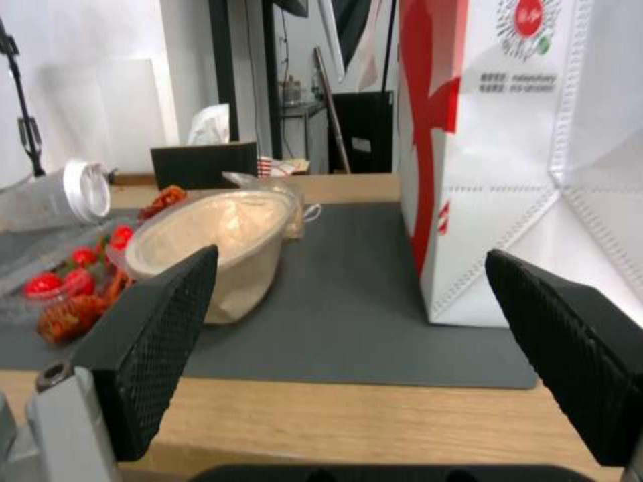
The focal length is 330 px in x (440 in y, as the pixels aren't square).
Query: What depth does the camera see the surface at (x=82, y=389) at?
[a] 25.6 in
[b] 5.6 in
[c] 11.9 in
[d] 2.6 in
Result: d
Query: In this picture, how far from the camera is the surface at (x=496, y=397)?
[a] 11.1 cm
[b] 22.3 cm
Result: b
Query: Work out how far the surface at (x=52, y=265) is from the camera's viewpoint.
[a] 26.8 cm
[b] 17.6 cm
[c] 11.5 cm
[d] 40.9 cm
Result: d
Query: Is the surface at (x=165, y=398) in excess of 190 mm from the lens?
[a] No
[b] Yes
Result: a
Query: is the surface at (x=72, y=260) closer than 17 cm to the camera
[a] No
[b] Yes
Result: a
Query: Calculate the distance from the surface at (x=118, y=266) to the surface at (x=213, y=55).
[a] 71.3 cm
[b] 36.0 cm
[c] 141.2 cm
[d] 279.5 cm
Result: a
